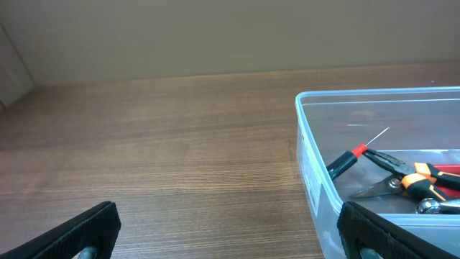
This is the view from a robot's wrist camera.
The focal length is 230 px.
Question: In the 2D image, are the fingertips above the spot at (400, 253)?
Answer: Yes.

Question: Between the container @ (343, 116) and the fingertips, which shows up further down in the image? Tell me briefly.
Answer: In the image, the fingertips appear further down.

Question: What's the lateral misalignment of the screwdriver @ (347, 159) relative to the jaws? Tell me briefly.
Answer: Roughly 0.148 m right for the screwdriver @ (347, 159).

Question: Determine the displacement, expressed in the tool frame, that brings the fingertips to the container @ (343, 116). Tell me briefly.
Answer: It's 0.152 m right, 0.048 m down and 0.216 m forward.

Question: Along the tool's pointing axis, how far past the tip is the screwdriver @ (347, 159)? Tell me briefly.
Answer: Something like 0.176 m.

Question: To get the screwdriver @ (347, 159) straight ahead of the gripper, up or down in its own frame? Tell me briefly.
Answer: Move down.

